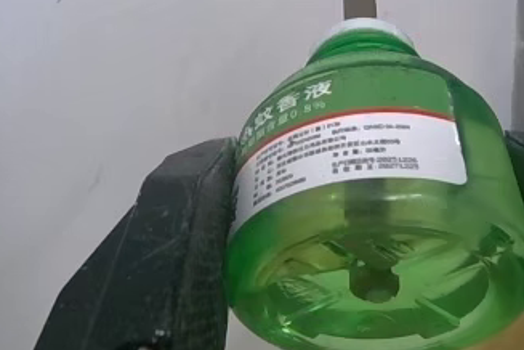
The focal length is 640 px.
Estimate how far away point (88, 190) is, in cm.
20.7
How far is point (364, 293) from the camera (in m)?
0.08
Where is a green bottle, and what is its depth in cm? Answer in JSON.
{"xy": [380, 246], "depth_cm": 7.5}
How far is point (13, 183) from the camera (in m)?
0.18
